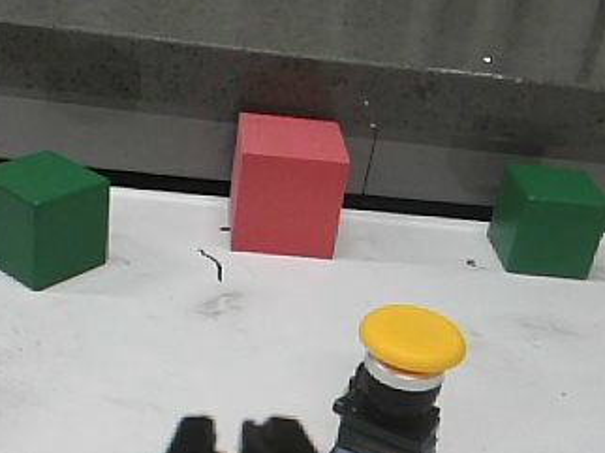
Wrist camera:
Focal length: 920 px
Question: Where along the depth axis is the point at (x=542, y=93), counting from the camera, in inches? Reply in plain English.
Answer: In camera coordinates, the point at (x=542, y=93) has a depth of 22.1 in.

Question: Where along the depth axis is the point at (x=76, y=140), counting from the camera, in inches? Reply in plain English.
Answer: In camera coordinates, the point at (x=76, y=140) has a depth of 22.3 in.

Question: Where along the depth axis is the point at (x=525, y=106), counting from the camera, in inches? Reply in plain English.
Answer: In camera coordinates, the point at (x=525, y=106) has a depth of 22.2 in.

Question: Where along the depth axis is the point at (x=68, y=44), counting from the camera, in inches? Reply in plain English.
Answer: In camera coordinates, the point at (x=68, y=44) has a depth of 20.8 in.

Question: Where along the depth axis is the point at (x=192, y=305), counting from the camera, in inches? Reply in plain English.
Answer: In camera coordinates, the point at (x=192, y=305) has a depth of 18.2 in.

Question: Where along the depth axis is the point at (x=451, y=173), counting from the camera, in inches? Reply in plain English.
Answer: In camera coordinates, the point at (x=451, y=173) has a depth of 23.4 in.

